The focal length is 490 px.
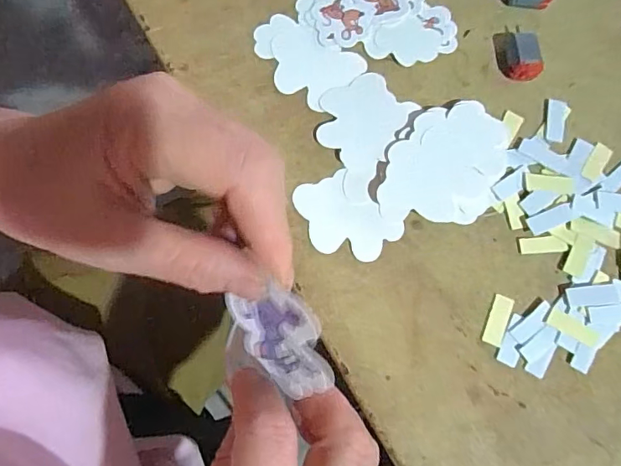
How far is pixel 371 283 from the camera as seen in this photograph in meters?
0.28

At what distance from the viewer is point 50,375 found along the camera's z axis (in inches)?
11.10

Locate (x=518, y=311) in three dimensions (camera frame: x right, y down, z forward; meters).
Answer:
(0.116, 0.044, 0.272)

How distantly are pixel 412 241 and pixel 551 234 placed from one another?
8.1cm

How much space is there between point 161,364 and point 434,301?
0.844 ft

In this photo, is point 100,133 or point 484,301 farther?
point 484,301

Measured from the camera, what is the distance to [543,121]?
30.3 centimetres

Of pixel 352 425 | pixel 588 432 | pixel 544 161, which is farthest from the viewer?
pixel 544 161

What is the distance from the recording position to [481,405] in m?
0.26

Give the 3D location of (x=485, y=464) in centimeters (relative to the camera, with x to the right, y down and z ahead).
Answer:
(9.1, 12.0, 25.2)

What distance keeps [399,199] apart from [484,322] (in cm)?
8.4

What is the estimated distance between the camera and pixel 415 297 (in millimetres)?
275

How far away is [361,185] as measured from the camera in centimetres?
28.9

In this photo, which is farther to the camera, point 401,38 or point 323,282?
point 401,38

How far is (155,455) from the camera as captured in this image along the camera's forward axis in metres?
0.34

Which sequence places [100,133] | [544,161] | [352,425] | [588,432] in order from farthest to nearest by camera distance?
[544,161]
[588,432]
[352,425]
[100,133]

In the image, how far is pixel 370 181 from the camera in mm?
289

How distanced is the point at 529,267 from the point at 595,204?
0.06 m

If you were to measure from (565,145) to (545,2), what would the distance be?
10.0cm

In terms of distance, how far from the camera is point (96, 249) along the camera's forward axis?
174mm

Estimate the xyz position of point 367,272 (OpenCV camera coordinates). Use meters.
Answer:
(0.033, 0.023, 0.278)

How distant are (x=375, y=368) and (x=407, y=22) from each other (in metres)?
0.22

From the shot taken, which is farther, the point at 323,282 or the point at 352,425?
the point at 323,282
